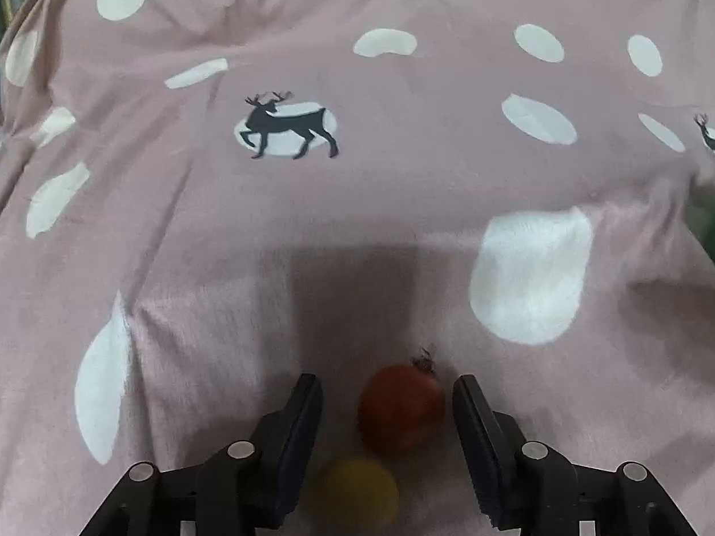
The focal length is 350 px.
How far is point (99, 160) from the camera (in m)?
0.181
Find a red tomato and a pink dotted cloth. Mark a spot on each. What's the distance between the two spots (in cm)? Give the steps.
Red tomato: at (401, 407), depth ≈ 10.0 cm
Pink dotted cloth: at (390, 188), depth ≈ 17.8 cm
Offset across the image ≈ 8.9 cm
Depth offset = 17.8 - 10.0 = 7.8 cm
Straight-line distance = sqrt(offset across the image^2 + depth offset^2) = sqrt(8.9^2 + 7.8^2) = 11.8 cm
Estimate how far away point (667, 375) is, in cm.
12.9
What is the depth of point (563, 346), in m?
0.142
